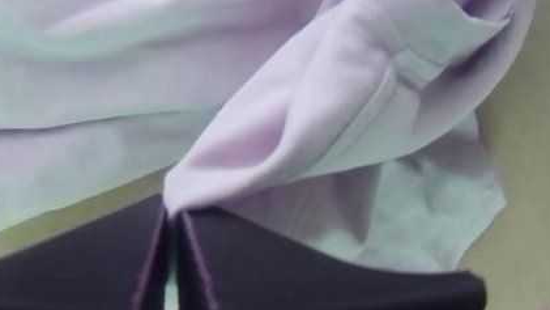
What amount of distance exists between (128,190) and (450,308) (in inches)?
7.76

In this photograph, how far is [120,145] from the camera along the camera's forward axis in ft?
0.677

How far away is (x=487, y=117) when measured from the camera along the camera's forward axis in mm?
284

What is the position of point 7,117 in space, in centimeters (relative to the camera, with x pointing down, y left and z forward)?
(-1.6, 12.7, 18.8)

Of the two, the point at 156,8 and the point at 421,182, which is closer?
the point at 156,8

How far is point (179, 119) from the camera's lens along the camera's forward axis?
214 millimetres

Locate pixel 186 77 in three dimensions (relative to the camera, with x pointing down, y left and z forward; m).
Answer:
(-0.037, 0.042, 0.209)

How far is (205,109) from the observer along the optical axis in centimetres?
21.4

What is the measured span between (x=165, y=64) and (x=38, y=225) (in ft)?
0.361

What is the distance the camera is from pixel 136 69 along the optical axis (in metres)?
0.204

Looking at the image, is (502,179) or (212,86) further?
(502,179)

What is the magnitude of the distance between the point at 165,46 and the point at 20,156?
9.0cm

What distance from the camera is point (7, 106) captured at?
0.614 feet

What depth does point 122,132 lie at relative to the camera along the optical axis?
206 mm

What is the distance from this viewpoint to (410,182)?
0.244 m

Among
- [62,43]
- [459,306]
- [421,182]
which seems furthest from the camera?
[421,182]

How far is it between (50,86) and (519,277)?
13.05 inches

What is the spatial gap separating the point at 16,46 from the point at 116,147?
7.0 centimetres

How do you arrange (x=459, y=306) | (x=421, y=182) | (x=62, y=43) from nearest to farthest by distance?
(x=459, y=306), (x=62, y=43), (x=421, y=182)

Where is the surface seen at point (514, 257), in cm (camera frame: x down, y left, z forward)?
(7.8, -17.6, 28.9)

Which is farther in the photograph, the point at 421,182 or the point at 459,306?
the point at 421,182

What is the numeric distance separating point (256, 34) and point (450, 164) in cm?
13.9

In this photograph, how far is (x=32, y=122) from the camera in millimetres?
193
